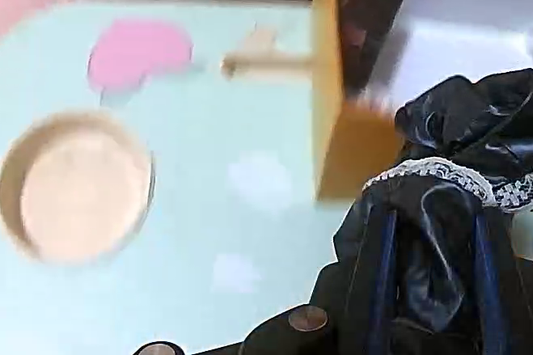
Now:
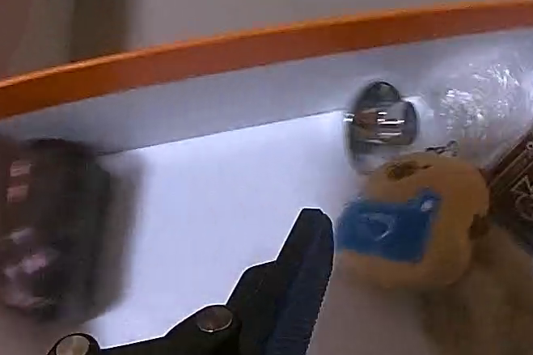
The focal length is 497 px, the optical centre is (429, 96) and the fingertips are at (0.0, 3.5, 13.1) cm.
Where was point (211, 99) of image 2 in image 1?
out of view
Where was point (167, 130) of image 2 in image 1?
[434, 6]
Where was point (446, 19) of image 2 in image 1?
out of view
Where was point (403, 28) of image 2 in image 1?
out of view
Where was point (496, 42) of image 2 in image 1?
out of view
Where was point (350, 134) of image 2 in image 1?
out of view
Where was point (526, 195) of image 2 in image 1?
out of view
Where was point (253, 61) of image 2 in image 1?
out of view
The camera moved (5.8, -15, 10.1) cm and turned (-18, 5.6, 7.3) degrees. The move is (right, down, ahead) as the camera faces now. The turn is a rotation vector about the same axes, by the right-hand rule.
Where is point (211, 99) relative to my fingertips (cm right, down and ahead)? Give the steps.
Match in image 1: out of view, so can't triangulate
Estimated depth ≈ 15.1 cm
Right of the camera ≈ -7.1 cm
Down from the camera ≈ 0.1 cm
Offset = (right, down, depth) - fingertips = (-7.1, 0.1, 15.1) - (0.0, 3.5, 13.1) = (-7.1, -3.4, 2.0) cm
Between the fingers? no
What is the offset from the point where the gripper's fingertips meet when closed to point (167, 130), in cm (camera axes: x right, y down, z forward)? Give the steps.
Match in image 1: (434, 6)
Lens distortion: significant, but it mostly cancels in the depth
Without the rotation = (434, 6) rotated by (18, -5.6, -7.3) degrees = (359, -168)
Shift in y = -168 - 130 = -298 px
Pixels from centre = -168 - 96 = -264 px
Depth = (focal length × move down - pixels from centre × move ahead) / shift = (497 × (-15) - (-264) × 10.1) / (-298) = (-7455 - (-2666.4)) / (-298) = -4788.6 / (-298) = 16.1 cm
Right of the camera ≈ -9.5 cm
Down from the camera ≈ 1.2 cm
Offset = (right, down, depth) - fingertips = (-9.5, 1.2, 16.1) - (0.0, 3.5, 13.1) = (-9.5, -2.3, 3.0) cm
Between the fingers? no
